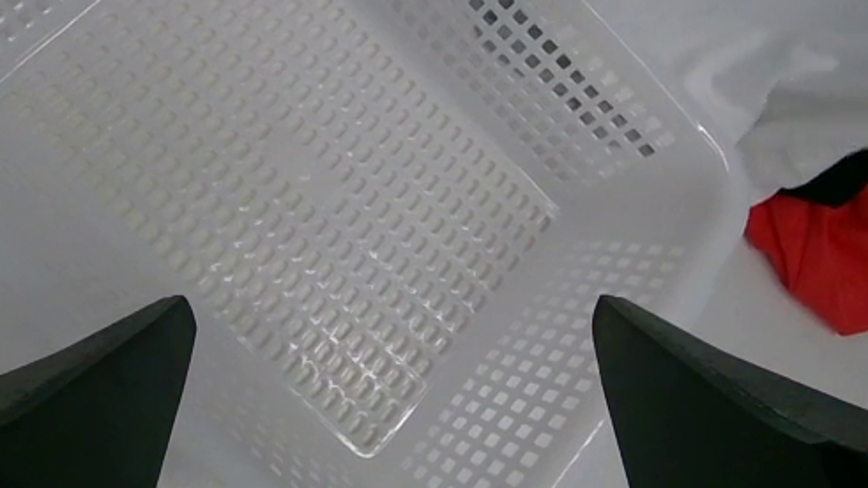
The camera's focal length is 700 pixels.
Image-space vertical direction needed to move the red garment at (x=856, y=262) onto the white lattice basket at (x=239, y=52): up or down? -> up
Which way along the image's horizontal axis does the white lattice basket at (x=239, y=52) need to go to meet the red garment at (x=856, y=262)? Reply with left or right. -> right
